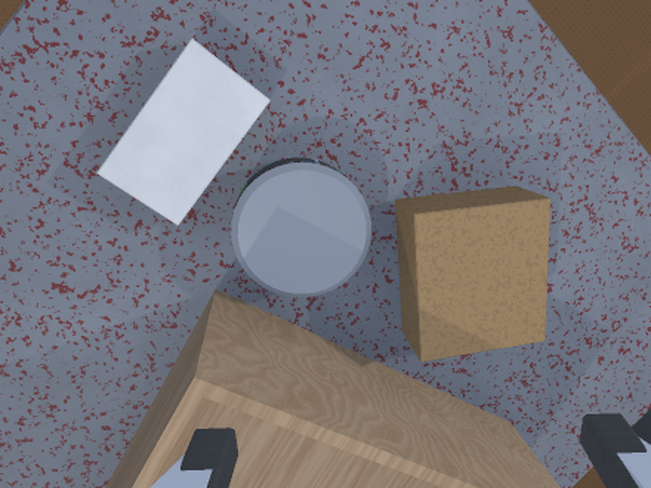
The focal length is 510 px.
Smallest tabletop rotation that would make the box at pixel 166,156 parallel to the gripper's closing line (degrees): 50°
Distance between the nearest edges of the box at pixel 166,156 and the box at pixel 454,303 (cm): 10 cm
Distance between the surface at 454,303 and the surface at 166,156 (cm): 19 cm
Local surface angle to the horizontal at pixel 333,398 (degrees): 90°
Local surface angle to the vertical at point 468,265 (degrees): 90°
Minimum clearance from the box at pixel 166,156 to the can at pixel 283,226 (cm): 2 cm
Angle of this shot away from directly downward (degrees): 17°
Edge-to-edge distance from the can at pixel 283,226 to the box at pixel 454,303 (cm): 2 cm
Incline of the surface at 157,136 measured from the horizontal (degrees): 0°
